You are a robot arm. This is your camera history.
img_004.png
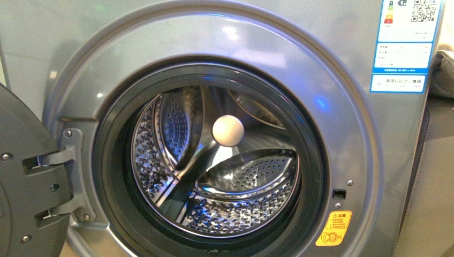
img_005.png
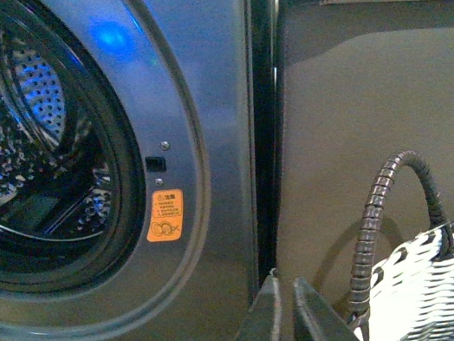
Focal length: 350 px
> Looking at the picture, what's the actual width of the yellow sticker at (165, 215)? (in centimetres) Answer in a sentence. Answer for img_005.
The width of the yellow sticker at (165, 215) is 3.3 cm.
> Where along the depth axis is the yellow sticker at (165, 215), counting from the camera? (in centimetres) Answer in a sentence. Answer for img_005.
The yellow sticker at (165, 215) appears at a camera distance of 34.5 cm.
